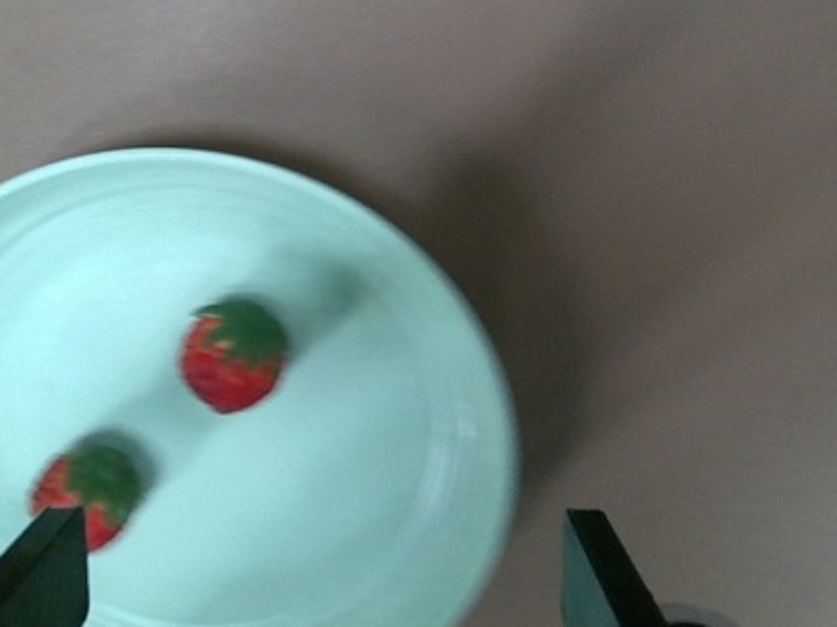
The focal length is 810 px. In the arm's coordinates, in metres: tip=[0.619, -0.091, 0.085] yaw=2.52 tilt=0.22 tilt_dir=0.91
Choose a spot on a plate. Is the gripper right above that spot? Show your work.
Plate: pixel (393, 300)
Where the gripper would land: (346, 341)
Gap right in the picture: about 0.015 m
Gap up in the picture: about 0.015 m
Picture right, in the arm's axes = (cos(yaw), sin(yaw)) = (cos(2.52), sin(2.52)) = (-0.813, 0.582)
Picture up, in the arm's axes = (-sin(yaw), cos(yaw)) = (-0.582, -0.813)
Move = gap right * picture right + gap up * picture up = 0.015 * (-0.813, 0.582) + 0.015 * (-0.582, -0.813) = (-0.021, -0.003) m
Target = tip + move = (0.619, -0.091) + (-0.021, -0.003) = (0.598, -0.094) m
Length of the move = sqrt((-0.021)^2 + (-0.003)^2) = 0.021 m
Lined up (within 0.02 m)? 0.021 >= 0.02, so no
